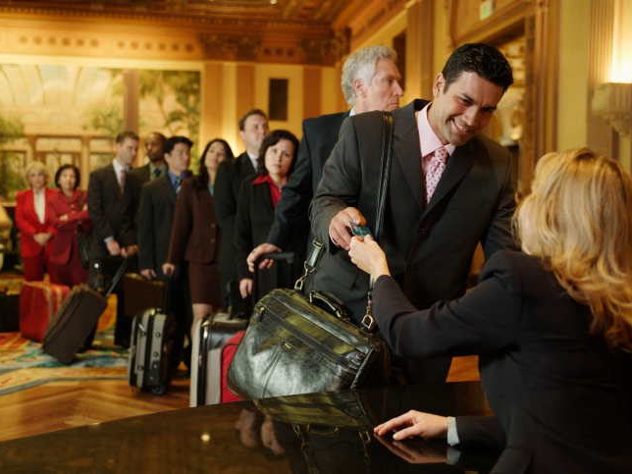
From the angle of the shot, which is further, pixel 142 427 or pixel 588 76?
pixel 588 76

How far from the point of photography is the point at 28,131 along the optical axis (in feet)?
52.0

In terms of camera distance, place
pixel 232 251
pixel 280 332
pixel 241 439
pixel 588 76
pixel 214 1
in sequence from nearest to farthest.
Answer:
pixel 241 439 → pixel 280 332 → pixel 232 251 → pixel 588 76 → pixel 214 1

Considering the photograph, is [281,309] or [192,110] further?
[192,110]

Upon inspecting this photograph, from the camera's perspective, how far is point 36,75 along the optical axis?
15.8m

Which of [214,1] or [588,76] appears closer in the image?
[588,76]

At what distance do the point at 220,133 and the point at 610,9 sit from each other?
11.1 m

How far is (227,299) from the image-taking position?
14.2 ft

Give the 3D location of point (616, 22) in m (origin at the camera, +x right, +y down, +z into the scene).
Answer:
(2.62, -1.87, 6.11)

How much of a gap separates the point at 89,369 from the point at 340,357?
14.9ft

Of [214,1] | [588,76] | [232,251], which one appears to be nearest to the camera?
[232,251]

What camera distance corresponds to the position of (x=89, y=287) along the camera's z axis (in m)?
6.33

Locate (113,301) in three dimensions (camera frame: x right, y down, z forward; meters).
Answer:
(-3.18, 1.02, 11.15)

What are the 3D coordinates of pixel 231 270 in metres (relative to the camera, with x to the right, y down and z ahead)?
(-0.54, 0.21, 4.53)

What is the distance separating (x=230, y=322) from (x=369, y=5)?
11.9m

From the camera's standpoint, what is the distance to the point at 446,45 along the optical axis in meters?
10.3

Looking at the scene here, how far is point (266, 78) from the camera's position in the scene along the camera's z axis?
16.7 meters

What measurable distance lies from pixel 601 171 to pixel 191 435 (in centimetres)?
91

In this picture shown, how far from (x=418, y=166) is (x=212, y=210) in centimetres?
324

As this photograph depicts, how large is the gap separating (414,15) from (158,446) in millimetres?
11174

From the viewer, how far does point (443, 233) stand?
2111 millimetres

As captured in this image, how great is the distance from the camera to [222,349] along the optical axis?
3.30 meters

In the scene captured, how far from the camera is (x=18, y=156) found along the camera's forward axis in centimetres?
1581
